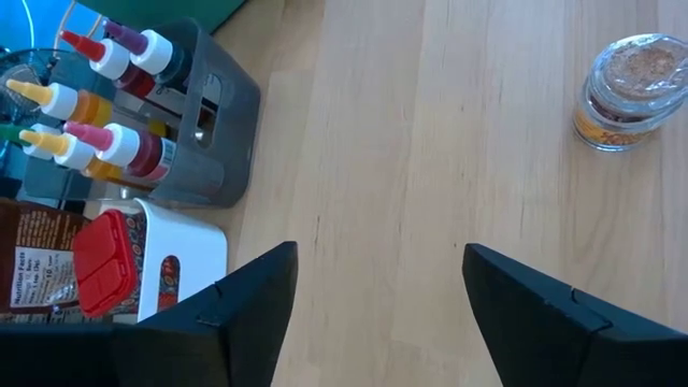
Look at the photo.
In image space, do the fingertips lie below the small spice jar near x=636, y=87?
Yes.
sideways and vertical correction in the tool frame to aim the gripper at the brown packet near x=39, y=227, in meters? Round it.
It's 0.23 meters left and 0.05 meters down.
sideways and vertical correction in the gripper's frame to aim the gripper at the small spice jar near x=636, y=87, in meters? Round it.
It's 0.12 meters right and 0.05 meters up.
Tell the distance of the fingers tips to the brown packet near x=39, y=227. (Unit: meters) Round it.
roughly 0.27 meters
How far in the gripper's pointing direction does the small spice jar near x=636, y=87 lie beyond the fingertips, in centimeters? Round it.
Still 6 centimeters.
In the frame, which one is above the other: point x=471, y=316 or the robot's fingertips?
In the frame, the robot's fingertips are above point x=471, y=316.
